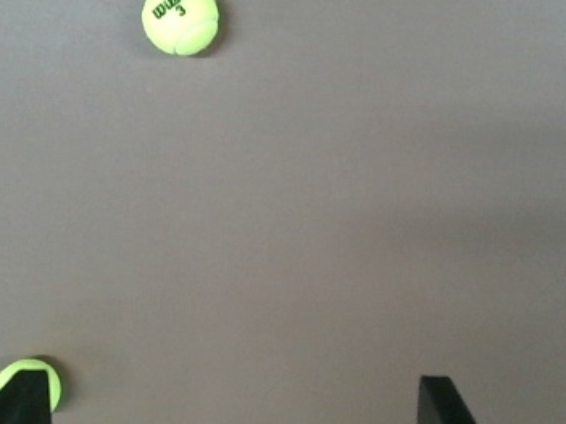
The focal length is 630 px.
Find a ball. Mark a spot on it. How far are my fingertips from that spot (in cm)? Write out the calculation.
Where the fingertips would meet: at (235, 410), depth: about 16.4 cm
Ball: at (181, 13), depth: about 54.7 cm
Forward = object depth - fingertip depth = 54.7 - 16.4 = 38.3 cm
Right of the fingertips: about -7.1 cm
Down from the fingertips: about -20.3 cm
Straight-line distance = sqrt(forward^2 + right^2 + down^2) = sqrt(38.3^2 + (-7.1)^2 + (-20.3)^2) = 43.9 cm
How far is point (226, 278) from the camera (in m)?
0.654
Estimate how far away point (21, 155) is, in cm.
63.6
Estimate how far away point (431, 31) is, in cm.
59.9
